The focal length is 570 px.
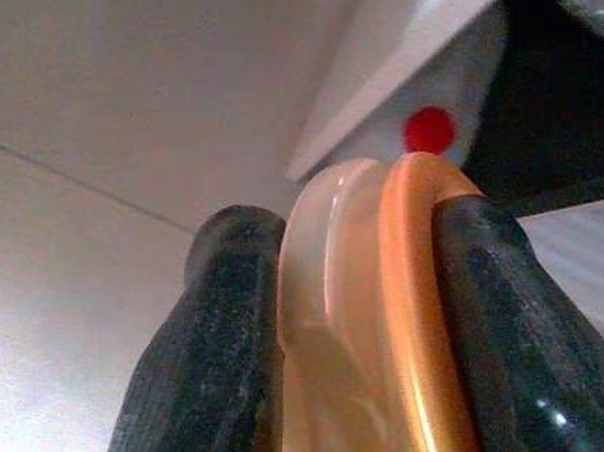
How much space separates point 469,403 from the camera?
0.216 ft

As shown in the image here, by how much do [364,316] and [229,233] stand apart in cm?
2.6

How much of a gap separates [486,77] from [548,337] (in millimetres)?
467

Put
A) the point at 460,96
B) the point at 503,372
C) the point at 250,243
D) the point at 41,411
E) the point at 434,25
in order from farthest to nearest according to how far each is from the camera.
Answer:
1. the point at 41,411
2. the point at 460,96
3. the point at 434,25
4. the point at 250,243
5. the point at 503,372

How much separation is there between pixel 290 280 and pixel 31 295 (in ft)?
1.960

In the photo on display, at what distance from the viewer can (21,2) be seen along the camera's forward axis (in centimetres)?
64.1

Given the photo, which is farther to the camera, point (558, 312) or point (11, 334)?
point (11, 334)

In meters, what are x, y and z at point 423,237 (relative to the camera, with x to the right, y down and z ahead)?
(0.018, 0.002, 0.084)

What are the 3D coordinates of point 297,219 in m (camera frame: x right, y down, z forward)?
(-0.001, -0.001, 0.102)

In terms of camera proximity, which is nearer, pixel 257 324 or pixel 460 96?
pixel 257 324

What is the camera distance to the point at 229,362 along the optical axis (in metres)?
0.062

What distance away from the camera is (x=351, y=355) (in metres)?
0.075

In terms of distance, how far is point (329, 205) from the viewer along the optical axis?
0.322 ft

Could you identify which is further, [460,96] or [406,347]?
[460,96]

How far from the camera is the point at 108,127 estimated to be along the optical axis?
2.126 ft

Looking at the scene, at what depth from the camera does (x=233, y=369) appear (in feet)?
0.203

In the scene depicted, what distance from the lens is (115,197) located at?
0.642 m

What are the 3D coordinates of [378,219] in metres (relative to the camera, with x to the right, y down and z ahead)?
(0.012, -0.001, 0.089)

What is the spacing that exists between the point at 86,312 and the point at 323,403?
594 millimetres

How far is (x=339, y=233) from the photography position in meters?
0.090

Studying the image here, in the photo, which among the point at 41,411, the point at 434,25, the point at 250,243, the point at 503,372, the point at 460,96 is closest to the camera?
the point at 503,372

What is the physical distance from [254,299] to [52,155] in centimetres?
62.8

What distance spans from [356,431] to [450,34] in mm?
249
